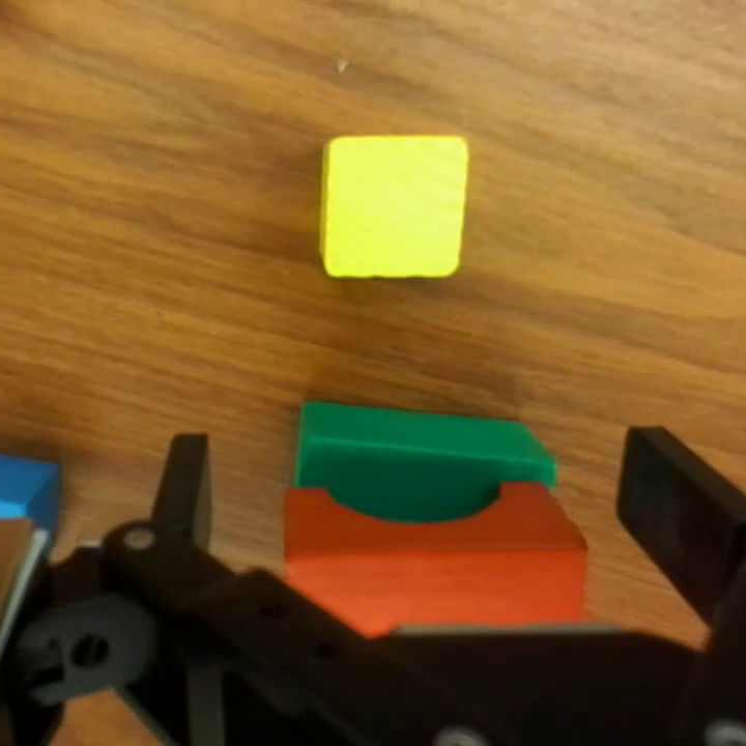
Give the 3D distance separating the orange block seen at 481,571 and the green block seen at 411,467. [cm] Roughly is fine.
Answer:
around 3 cm
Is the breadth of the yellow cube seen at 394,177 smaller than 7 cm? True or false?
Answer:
true
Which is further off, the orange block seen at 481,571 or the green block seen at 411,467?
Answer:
the green block
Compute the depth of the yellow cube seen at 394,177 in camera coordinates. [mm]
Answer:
around 162 mm
